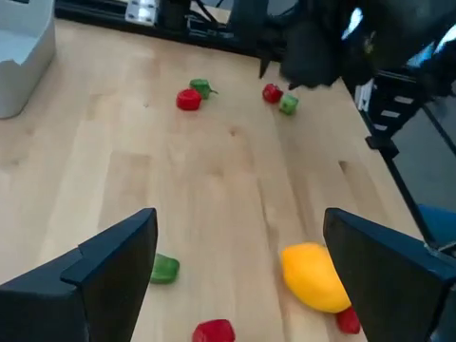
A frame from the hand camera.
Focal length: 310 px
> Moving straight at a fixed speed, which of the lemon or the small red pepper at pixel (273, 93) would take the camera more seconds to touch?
the small red pepper
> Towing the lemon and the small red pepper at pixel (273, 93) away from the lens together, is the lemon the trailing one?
yes
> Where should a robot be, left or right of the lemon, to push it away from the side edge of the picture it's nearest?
right
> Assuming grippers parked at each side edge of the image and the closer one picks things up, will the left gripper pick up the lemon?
no
